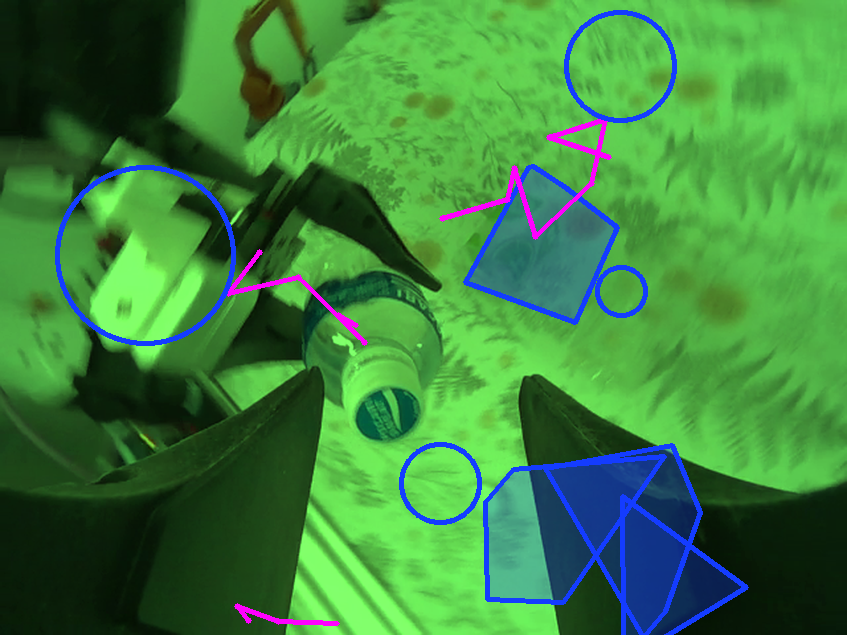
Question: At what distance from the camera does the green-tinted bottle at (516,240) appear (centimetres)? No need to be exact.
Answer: About 48 cm from the camera.

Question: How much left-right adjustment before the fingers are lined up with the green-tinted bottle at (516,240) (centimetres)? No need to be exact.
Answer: 8 cm to the right to line up with the green-tinted bottle at (516,240).

